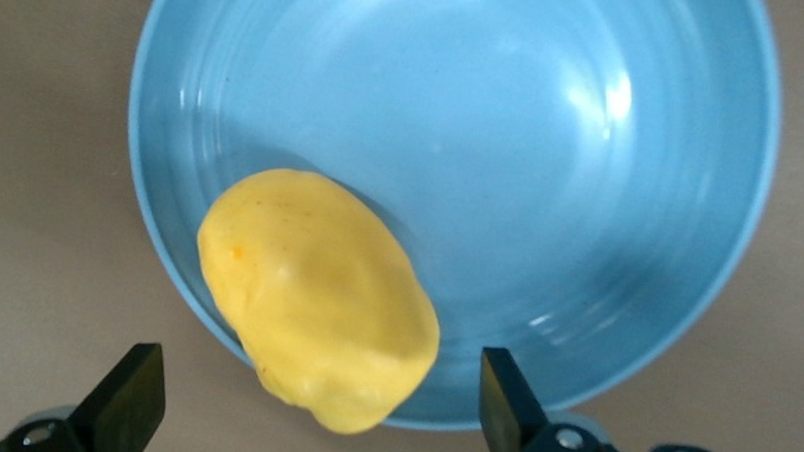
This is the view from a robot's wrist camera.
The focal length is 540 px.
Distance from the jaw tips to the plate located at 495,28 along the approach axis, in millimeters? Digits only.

26

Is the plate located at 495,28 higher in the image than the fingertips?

yes

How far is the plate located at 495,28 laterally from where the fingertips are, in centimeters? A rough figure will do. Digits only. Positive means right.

+6

